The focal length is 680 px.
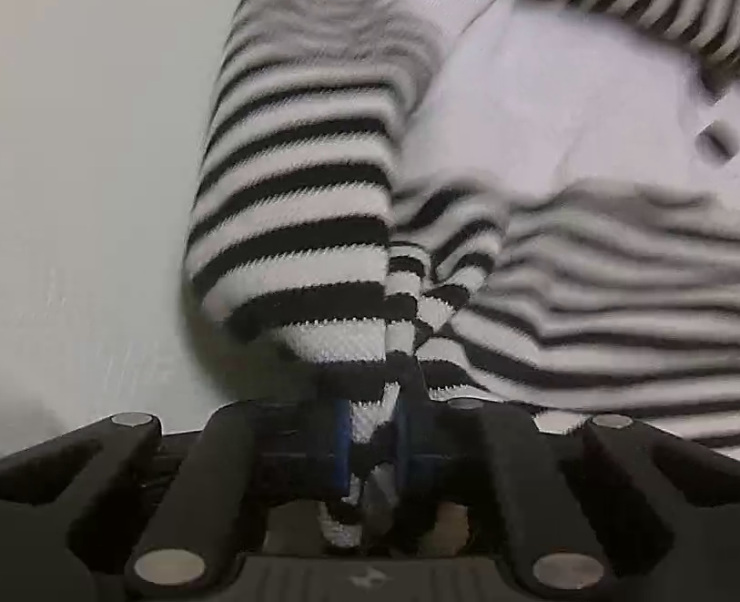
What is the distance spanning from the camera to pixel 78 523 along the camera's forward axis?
0.069 meters

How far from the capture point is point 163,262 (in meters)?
0.201

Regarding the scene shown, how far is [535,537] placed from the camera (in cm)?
6.8

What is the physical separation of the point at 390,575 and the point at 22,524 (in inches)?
1.60

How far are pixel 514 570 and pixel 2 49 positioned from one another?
0.744 feet

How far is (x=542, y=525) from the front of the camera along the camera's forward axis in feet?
0.232

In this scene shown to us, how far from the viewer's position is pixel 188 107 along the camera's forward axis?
215 mm

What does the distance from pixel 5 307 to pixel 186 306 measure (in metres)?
0.057

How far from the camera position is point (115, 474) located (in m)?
0.081

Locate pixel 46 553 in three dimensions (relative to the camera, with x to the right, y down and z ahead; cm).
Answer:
(-3.4, 2.8, 6.2)

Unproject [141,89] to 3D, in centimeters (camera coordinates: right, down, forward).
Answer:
(-7.9, -7.0, 21.2)

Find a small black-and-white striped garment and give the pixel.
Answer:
[620, 109]

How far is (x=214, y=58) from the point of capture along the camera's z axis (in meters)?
0.223

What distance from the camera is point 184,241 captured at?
0.204 metres

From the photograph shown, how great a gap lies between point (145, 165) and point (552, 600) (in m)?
0.187
